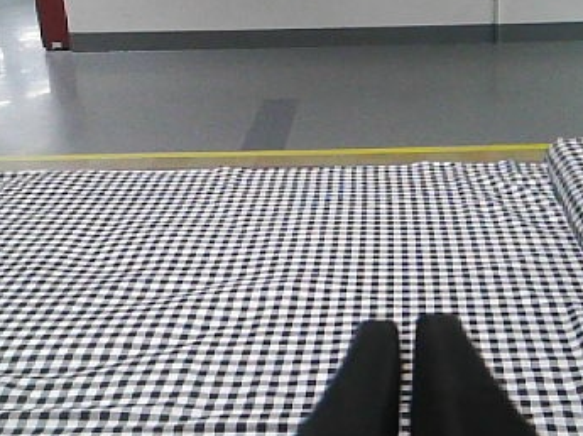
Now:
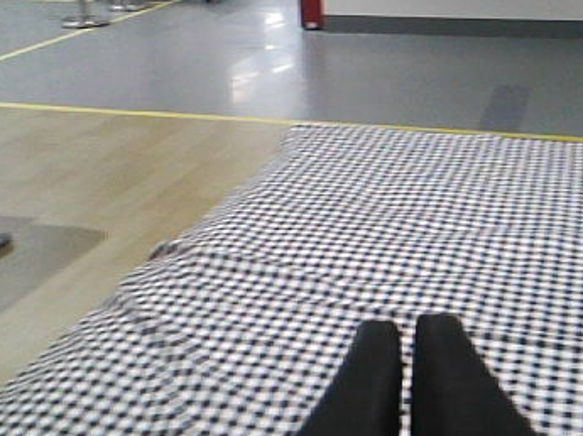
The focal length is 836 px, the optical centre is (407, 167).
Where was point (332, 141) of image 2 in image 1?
[39, 191]
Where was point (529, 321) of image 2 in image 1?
[251, 399]
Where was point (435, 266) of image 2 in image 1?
[146, 341]
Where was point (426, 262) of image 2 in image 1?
[136, 338]
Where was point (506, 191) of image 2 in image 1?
[241, 234]
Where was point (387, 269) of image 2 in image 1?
[87, 354]
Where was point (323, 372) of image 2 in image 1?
out of view
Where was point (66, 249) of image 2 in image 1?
out of view
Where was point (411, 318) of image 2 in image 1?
[107, 418]
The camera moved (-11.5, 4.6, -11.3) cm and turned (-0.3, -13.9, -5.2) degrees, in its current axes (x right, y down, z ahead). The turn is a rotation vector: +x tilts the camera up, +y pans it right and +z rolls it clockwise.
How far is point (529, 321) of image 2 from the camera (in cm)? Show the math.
In image 1: (251, 399)
Lens distortion: small
Without the rotation = (251, 399) rotated by (0.3, 13.9, 5.2) degrees = (436, 384)
Parallax in x = 436 - 529 = -93 px
Pixels from centre = 436 - 407 = 29 px
Depth = (focal length * move right - pixels from centre * move ahead) / parallax = (836 * (-11.5) - 29 * (-11.3)) / (-93) = (-9614 - (-327.7)) / (-93) = -9286.3 / (-93) = 99.9 cm
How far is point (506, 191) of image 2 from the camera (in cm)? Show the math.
In image 1: (241, 234)
Lens distortion: small
Without the rotation = (241, 234) rotated by (0.3, 13.9, 5.2) degrees = (441, 222)
Parallax in x = 441 - 506 = -65 px
Pixels from centre = 441 - 407 = 34 px
Depth = (focal length * move right - pixels from centre * move ahead) / parallax = (836 * (-11.5) - 34 * (-11.3)) / (-65) = (-9614 - (-384.2)) / (-65) = -9229.8 / (-65) = 142.0 cm
